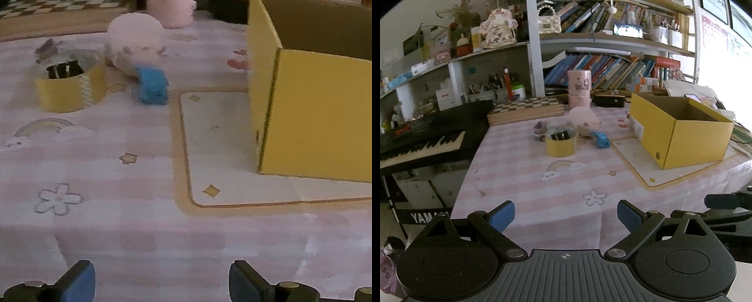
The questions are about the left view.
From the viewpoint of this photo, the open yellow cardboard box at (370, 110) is 26.8 cm away.
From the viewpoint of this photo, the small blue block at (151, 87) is 39.6 cm away.
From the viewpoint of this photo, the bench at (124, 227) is 26.8 cm away.
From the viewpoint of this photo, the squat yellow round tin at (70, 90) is 38.4 cm away.
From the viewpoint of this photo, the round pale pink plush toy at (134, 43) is 42.4 cm away.
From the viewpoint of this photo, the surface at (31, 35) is 60.4 cm away.
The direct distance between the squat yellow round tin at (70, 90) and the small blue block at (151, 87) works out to 8.8 cm.
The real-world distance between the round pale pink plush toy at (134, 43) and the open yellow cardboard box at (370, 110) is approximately 27.6 cm.
